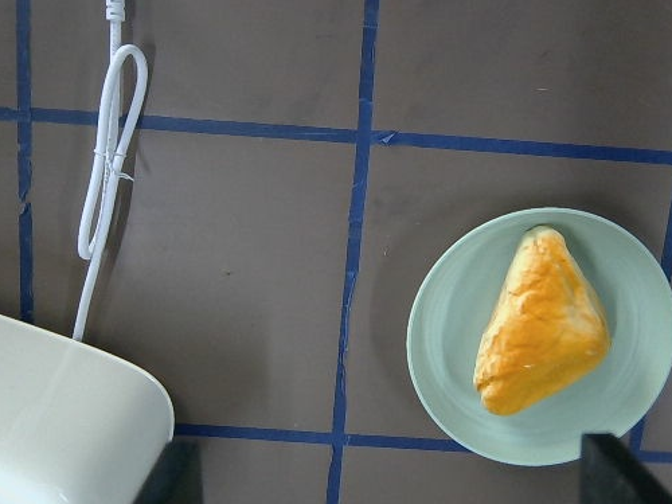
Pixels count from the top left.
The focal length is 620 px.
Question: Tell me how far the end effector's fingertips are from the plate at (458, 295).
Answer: 31.3 centimeters.

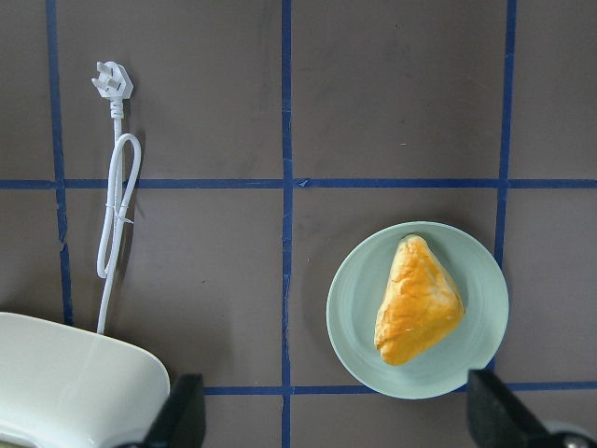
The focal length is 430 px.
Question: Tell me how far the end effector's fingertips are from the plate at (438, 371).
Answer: 37.2 centimeters.

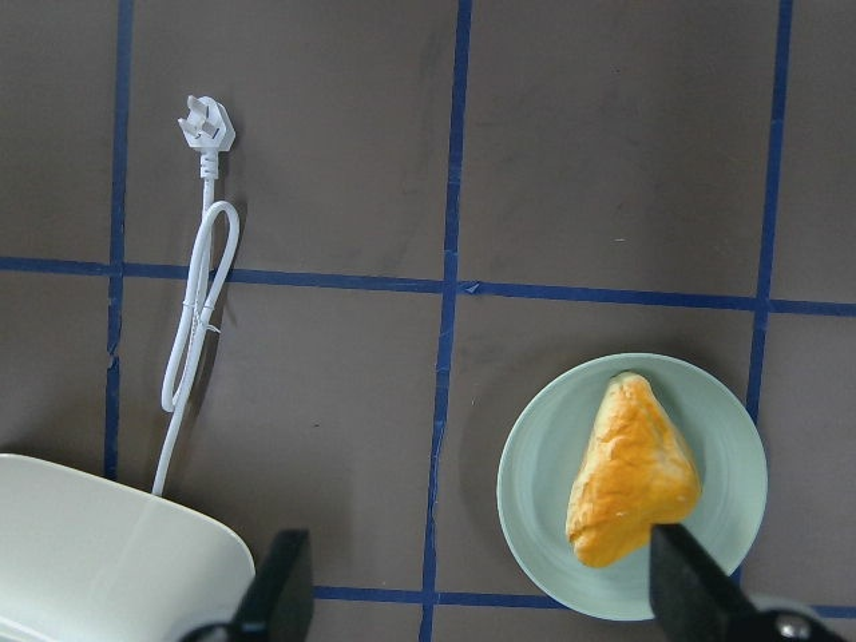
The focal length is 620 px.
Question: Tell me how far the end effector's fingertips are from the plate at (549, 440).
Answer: 31.1 centimeters.

